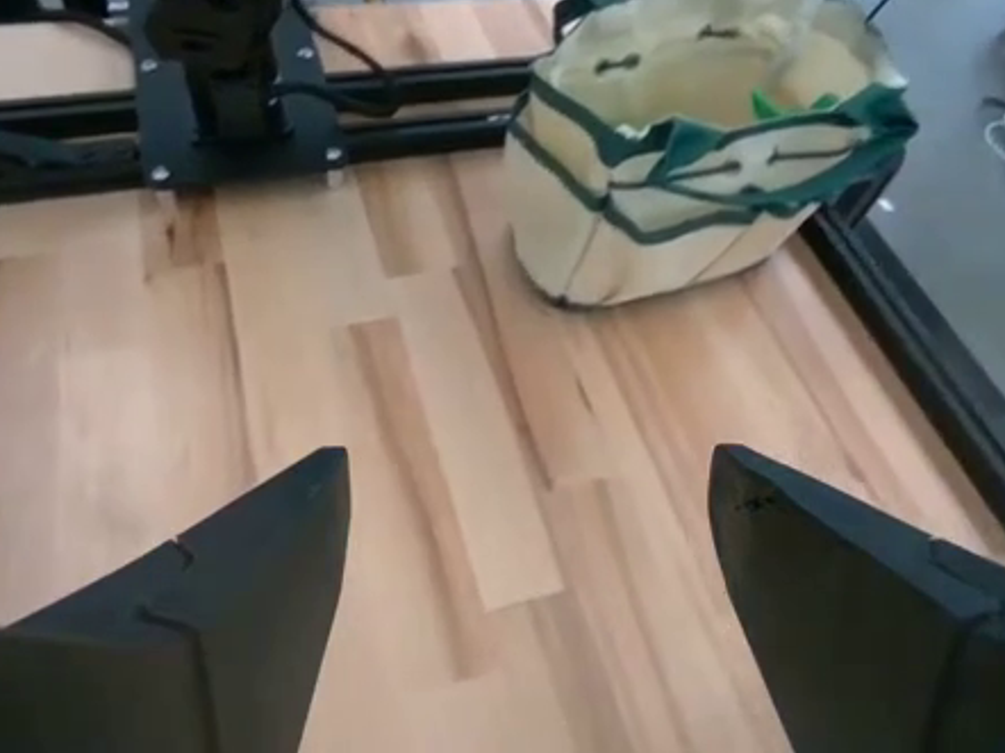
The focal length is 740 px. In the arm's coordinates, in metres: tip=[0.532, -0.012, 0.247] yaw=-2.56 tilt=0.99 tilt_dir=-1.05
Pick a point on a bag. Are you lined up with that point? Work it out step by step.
Bag: at (721, 130)
Spot straight below the gripper: (435, 742)
Offset right in the picture ≈ 0.118 m
Offset up in the picture ≈ 0.235 m
Picture right, in the arm's axes = (cos(yaw), sin(yaw)) = (cos(-2.56), sin(-2.56)) = (-0.836, -0.549)
Picture up, in the arm's axes = (-sin(yaw), cos(yaw)) = (0.549, -0.836)
Move = offset right * picture right + offset up * picture up = 0.118 * (-0.836, -0.549) + 0.235 * (0.549, -0.836) = (0.030, -0.261) m
Goal = tip + move = (0.532, -0.012) + (0.030, -0.261) = (0.562, -0.273) m
Distance to move = sqrt(0.030^2 + (-0.261)^2) = 0.263 m
Lined up (within 0.02 m)? 0.263 >= 0.02, so no
